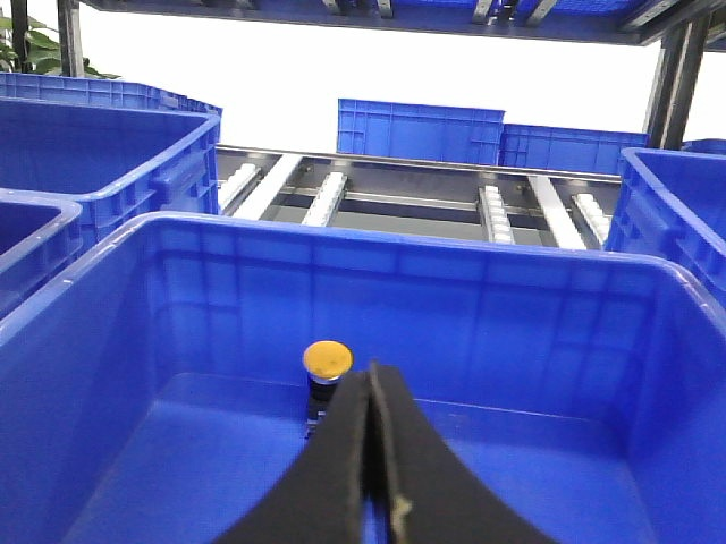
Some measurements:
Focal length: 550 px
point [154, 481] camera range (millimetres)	404
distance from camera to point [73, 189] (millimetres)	762
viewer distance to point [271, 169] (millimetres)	913
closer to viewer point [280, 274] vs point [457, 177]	point [280, 274]
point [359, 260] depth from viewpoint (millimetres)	435
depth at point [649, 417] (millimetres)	408
